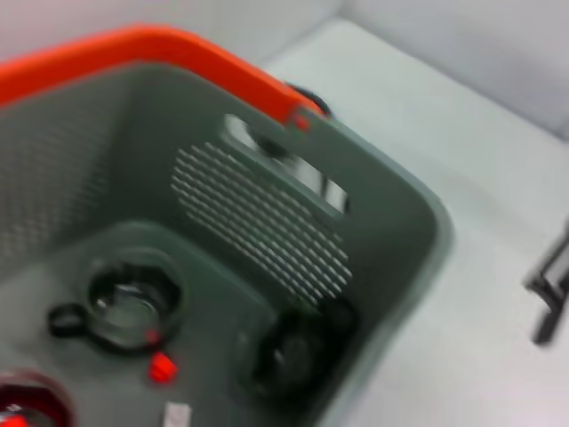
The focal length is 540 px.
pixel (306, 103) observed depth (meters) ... 0.353
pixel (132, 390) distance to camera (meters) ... 0.392
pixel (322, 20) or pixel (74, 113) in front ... pixel (74, 113)
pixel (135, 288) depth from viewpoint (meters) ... 0.428
